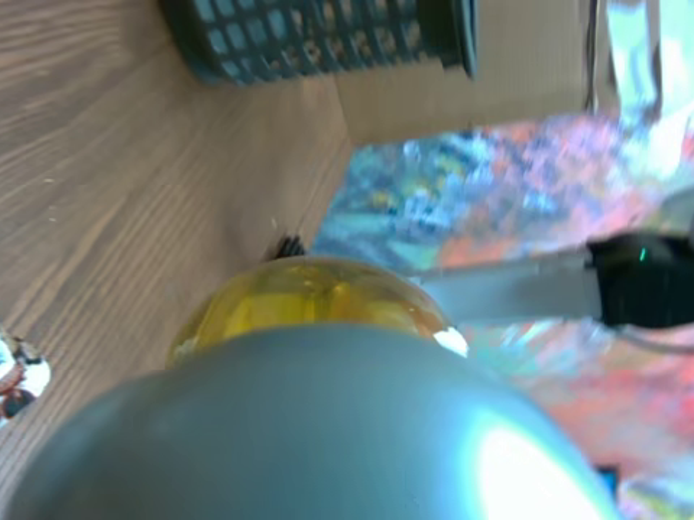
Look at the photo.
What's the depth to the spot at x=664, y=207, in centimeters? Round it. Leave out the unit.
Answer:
97
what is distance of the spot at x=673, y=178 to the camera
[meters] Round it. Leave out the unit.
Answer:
0.93
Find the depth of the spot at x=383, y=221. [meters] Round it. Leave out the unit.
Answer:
1.14
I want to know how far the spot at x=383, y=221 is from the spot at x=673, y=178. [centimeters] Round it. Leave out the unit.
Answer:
57
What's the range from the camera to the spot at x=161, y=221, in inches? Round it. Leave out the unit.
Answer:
17
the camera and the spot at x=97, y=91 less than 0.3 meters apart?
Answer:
No
